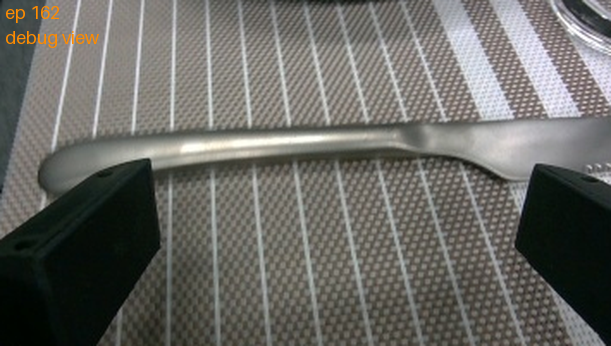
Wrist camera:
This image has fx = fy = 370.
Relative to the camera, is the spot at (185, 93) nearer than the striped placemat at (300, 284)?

No

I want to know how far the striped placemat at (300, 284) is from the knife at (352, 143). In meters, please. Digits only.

0.04

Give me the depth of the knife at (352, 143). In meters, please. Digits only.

0.11

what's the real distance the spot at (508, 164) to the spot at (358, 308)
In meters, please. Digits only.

0.06

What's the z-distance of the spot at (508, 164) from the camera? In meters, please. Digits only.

0.11

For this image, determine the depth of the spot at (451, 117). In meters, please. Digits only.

0.12

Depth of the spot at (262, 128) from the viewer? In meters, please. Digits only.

0.12

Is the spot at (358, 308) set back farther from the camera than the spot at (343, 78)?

No

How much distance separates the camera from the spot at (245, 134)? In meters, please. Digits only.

0.11

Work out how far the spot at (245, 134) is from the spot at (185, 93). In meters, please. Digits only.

0.03

